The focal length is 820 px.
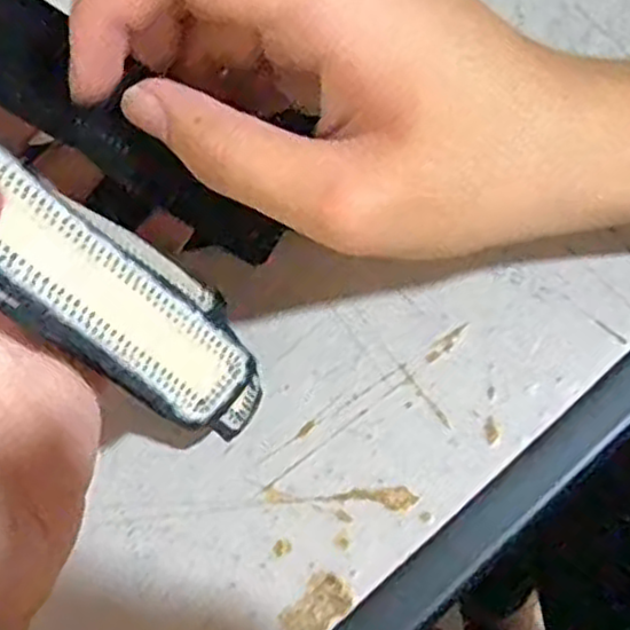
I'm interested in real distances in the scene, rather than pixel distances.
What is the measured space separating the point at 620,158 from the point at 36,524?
170 mm

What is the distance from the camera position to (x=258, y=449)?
0.896ft

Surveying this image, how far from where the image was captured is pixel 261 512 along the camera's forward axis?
267mm

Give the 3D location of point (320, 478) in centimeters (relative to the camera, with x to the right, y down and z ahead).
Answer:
(0.1, 5.3, 27.2)

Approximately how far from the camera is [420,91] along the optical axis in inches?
7.49

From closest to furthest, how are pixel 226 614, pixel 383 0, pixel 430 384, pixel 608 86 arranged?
1. pixel 383 0
2. pixel 608 86
3. pixel 226 614
4. pixel 430 384

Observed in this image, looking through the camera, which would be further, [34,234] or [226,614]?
[226,614]

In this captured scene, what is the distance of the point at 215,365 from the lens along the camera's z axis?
8.91 inches

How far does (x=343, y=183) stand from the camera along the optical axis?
0.196m

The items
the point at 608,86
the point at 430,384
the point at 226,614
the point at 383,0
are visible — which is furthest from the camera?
the point at 430,384

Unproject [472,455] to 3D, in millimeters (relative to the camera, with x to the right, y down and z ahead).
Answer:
(50, 46, 277)

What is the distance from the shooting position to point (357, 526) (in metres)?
0.269

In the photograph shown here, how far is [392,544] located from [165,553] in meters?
0.072

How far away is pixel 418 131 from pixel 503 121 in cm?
2.1

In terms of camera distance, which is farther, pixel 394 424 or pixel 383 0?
pixel 394 424

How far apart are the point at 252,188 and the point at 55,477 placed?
0.088m

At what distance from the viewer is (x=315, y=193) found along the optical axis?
0.198 metres

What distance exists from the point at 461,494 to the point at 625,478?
1.100 feet

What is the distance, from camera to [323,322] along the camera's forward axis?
0.943ft

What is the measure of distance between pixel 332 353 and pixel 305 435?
3.0 cm

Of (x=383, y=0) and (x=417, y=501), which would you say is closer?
(x=383, y=0)

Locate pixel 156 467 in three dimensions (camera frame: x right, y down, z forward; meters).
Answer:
(-0.053, 0.051, 0.269)

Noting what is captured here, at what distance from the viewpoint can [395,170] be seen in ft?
0.639
